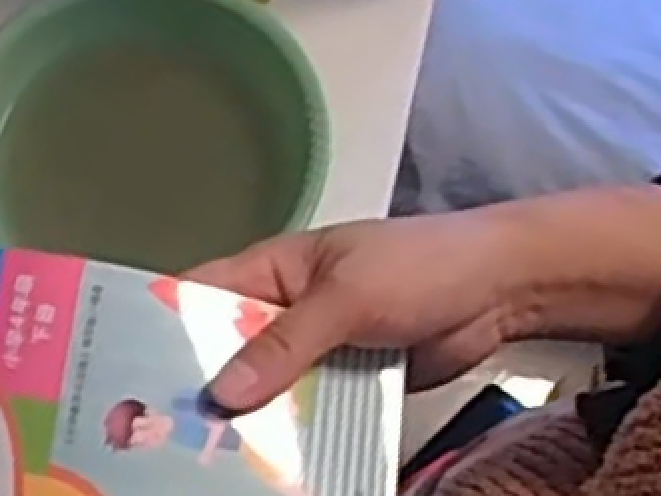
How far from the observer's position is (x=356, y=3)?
1.093 metres

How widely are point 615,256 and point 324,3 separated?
693 mm

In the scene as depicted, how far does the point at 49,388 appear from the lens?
0.403m

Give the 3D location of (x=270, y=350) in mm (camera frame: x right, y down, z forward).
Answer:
(-19, 32, 401)

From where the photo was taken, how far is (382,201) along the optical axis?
1.112 metres

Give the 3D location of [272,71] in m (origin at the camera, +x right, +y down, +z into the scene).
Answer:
(-0.047, -0.141, 1.021)

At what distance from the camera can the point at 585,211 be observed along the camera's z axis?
442 mm

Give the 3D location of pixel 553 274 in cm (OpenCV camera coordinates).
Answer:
(7.4, 0.9, 43.6)

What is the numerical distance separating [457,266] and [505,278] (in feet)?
0.071

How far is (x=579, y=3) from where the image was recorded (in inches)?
55.84

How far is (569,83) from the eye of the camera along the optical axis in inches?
55.49

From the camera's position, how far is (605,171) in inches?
55.88

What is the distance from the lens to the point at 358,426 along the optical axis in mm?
423

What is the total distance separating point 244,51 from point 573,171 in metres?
0.531

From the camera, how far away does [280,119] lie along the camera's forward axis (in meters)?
1.047

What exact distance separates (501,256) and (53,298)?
0.147 metres

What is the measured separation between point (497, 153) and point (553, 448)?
0.931 meters

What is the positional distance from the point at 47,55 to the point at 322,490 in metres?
0.656
